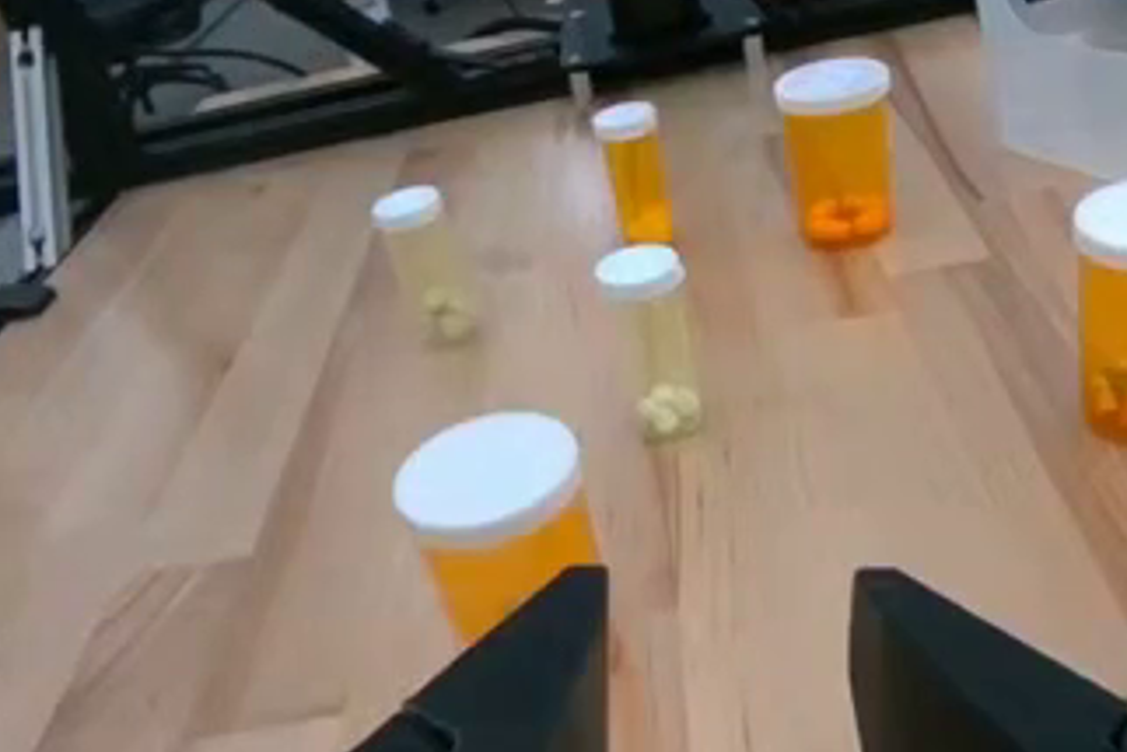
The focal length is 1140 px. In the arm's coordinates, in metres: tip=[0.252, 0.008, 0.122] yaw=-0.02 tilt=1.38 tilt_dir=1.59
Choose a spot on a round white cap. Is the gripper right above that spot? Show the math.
Round white cap: at (827, 89)
Spot straight below the gripper: below the image
Error right in the image ≈ 0.050 m
Error up in the image ≈ 0.355 m
Image right, in the arm's axes = (cos(yaw), sin(yaw)) = (cos(-0.02), sin(-0.02)) = (1.000, -0.020)
Image up, in the arm's axes = (-sin(yaw), cos(yaw)) = (0.020, 1.000)
Move = error right × image right + error up × image up = 0.050 × (1.000, -0.020) + 0.355 × (0.020, 1.000) = (0.057, 0.354) m
New position = tip + move = (0.252, 0.008) + (0.057, 0.354) = (0.309, 0.362) m
Length of the move = √(0.057² + 0.354²) = 0.359 m
Lined up (within 0.02 m)? 0.359 ≥ 0.02, so no
